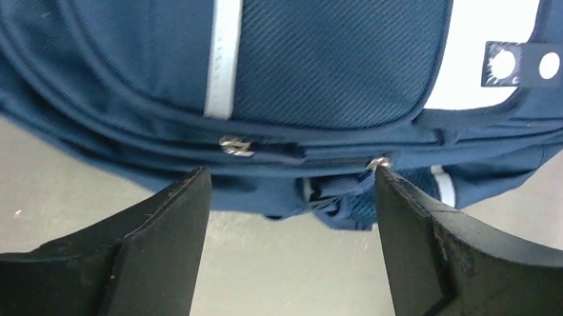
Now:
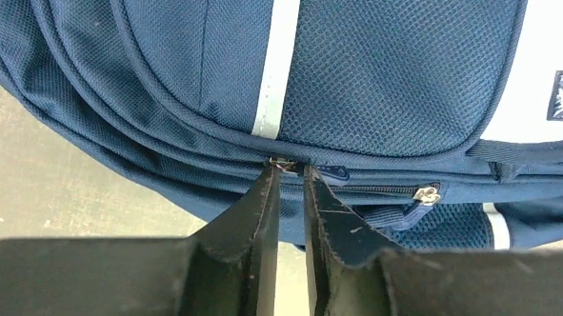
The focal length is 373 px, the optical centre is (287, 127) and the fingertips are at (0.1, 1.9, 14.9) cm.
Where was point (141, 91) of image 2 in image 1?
[95, 80]
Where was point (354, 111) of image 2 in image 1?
[304, 87]
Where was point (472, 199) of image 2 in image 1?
[421, 164]
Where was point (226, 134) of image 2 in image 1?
[179, 117]
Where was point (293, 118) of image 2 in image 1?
[245, 97]
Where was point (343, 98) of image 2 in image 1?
[292, 75]
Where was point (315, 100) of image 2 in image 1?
[265, 78]
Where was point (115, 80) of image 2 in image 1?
[69, 70]
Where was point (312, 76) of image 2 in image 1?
[261, 56]
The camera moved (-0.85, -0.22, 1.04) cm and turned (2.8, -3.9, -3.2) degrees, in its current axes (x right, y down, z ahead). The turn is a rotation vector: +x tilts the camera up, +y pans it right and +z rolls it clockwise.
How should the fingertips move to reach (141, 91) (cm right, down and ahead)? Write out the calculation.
Same point in image 1: (95, 80)
Lens distortion: small
Corrected for the turn = (95, 80) rotated by (-2.8, 3.9, 3.2) degrees = (129, 90)
Parallax in x = 129 - 141 = -12 px
Pixels from centre = 129 - 287 = -158 px
Depth = (focal length * move right - pixels from centre * move ahead) / parallax = (373 * (-0.85) - (-158) * 1.04) / (-12) = (-317.05 - (-164.32)) / (-12) = -152.73 / (-12) = 12.7 cm
Right of the camera = (x - centre x) * depth / focal length = (141 - 287) * 12.7 / 373 = -5.0 cm
Down from the camera = (y - centre y) * depth / focal length = (91 - 127) * 12.7 / 373 = -1.2 cm
Offset = (right, down, depth) - fingertips = (-5.0, -1.2, 12.7) - (0.1, 1.9, 14.9) = (-5.1, -3.1, -2.2) cm
Between the fingers? no
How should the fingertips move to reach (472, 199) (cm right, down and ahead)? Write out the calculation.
Same point in image 1: (421, 164)
Lens distortion: small
Corrected for the turn = (421, 164) rotated by (-2.8, 3.9, 3.2) degrees = (449, 192)
Parallax in x = 449 - 472 = -23 px
Pixels from centre = 449 - 287 = 162 px
Depth = (focal length * move right - pixels from centre * move ahead) / parallax = (373 * (-0.85) - 162 * 1.04) / (-23) = (-317.05 - 168.48) / (-23) = -485.53 / (-23) = 21.1 cm
Right of the camera = (x - centre x) * depth / focal length = (472 - 287) * 21.1 / 373 = 10.5 cm
Down from the camera = (y - centre y) * depth / focal length = (199 - 127) * 21.1 / 373 = 4.1 cm
Offset = (right, down, depth) - fingertips = (10.5, 4.1, 21.1) - (0.1, 1.9, 14.9) = (10.4, 2.2, 6.2) cm
Between the fingers? no
